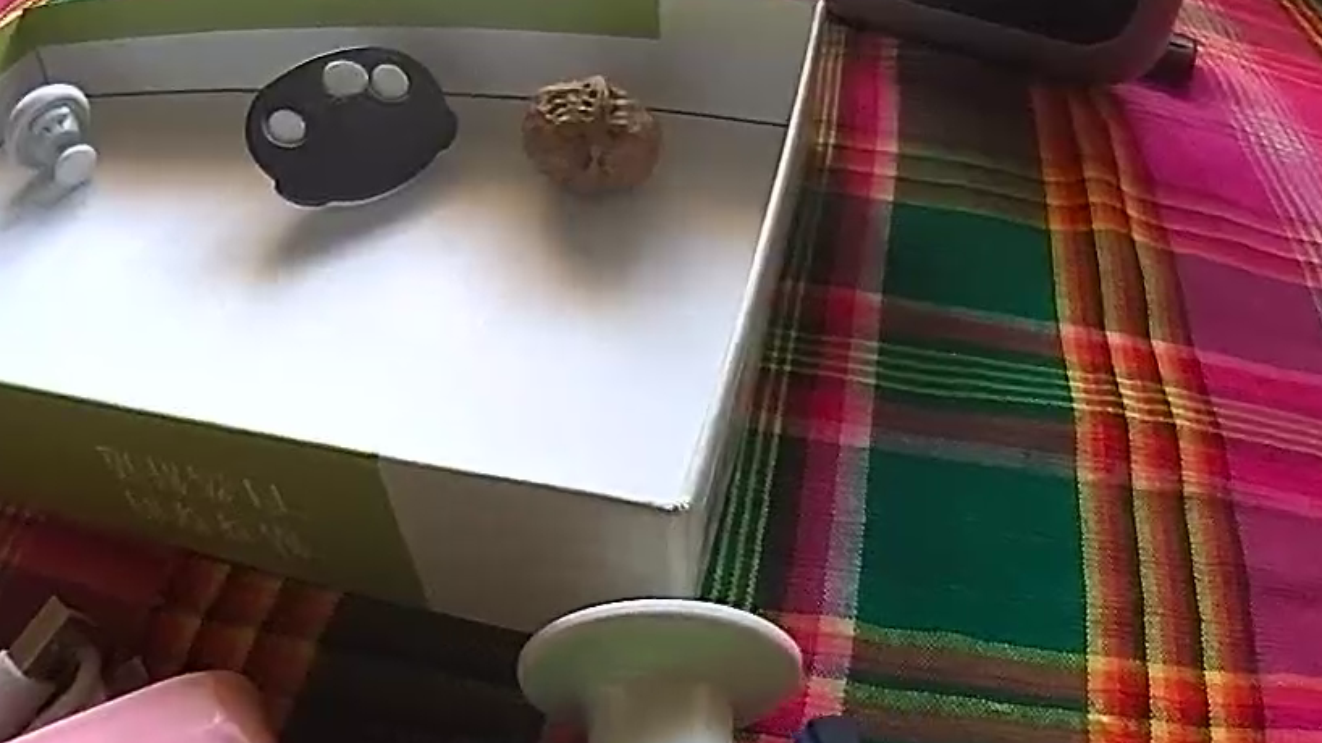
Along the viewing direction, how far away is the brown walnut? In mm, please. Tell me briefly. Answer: Estimated at 188 mm.
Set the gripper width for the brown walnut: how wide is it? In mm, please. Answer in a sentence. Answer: I'd put it at 28 mm.
